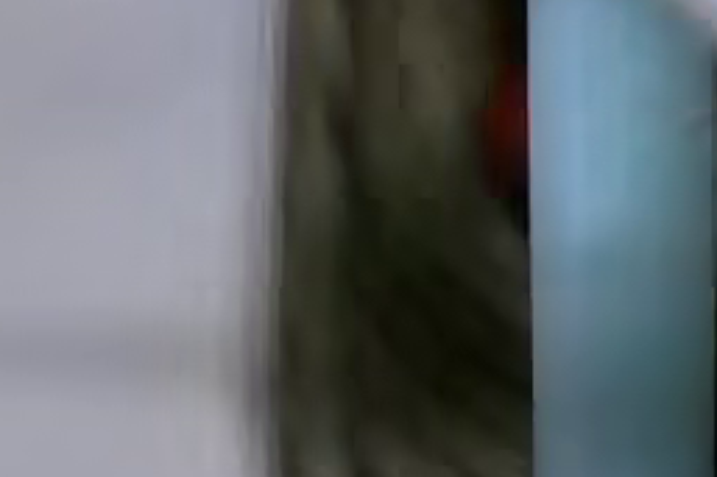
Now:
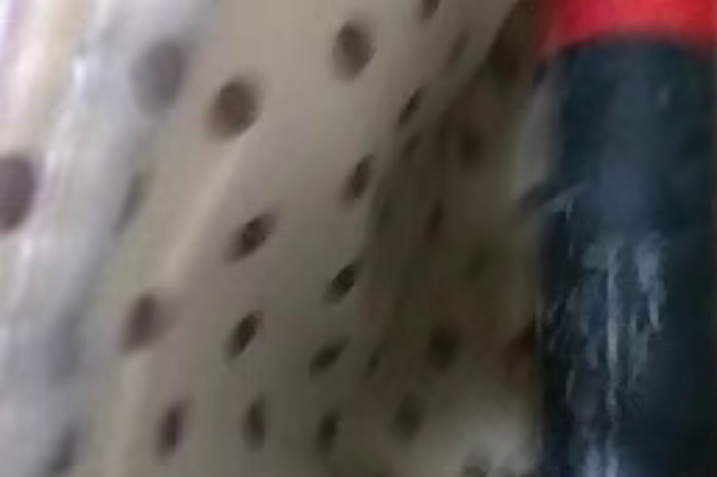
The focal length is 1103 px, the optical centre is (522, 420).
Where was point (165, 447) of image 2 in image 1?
moved
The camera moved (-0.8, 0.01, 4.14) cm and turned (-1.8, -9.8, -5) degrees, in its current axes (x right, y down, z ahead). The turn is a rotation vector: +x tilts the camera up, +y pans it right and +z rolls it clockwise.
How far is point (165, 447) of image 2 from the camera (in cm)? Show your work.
Same point in image 1: it moved, so can't triangulate
Depth by eye: about 7.5 cm
